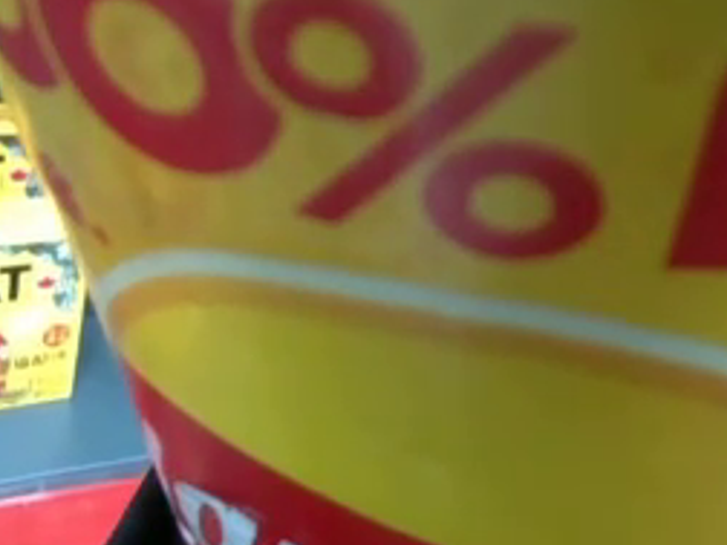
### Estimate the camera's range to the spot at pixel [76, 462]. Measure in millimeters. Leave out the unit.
470

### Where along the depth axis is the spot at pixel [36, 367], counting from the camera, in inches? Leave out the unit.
19.0

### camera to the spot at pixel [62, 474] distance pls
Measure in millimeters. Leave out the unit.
462

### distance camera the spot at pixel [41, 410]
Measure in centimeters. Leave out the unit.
49.1

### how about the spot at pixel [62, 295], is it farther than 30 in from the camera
no

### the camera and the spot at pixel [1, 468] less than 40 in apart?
yes

